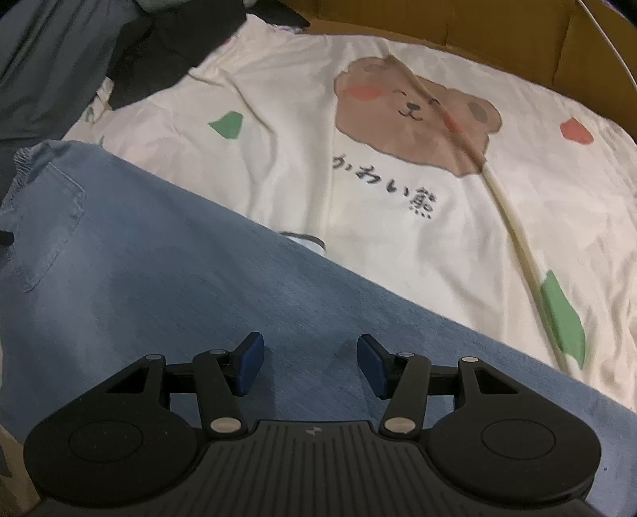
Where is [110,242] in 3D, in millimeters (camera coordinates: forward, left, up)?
(216, 190, 28)

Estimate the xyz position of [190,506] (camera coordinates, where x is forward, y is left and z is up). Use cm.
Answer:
(3.4, 2.1, -3.8)

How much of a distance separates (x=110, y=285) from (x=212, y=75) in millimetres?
324

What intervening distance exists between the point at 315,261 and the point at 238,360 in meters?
0.104

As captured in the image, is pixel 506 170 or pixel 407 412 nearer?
pixel 407 412

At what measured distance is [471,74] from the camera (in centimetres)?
30.4

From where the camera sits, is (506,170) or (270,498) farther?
(506,170)

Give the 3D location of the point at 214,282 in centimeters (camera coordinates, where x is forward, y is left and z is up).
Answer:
(19.2, 7.3, -0.6)

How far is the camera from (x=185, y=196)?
22.2 centimetres

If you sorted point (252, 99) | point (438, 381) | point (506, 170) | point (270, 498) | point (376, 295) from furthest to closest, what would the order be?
point (252, 99) > point (506, 170) > point (376, 295) > point (438, 381) > point (270, 498)

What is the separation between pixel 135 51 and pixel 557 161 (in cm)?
66.6

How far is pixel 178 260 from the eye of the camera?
20.2cm

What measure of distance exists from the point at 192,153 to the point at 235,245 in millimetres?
149

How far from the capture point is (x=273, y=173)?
245mm

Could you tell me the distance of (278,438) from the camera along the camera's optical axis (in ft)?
0.177

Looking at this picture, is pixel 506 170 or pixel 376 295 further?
pixel 506 170

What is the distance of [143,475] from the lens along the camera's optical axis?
38 mm

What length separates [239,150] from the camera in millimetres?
265

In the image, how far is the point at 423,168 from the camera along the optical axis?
0.235 m

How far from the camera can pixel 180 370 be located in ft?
0.267

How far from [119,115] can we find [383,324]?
48.4 cm

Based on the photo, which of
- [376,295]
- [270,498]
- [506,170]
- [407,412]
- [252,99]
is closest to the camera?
[270,498]

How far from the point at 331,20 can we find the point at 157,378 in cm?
70.9
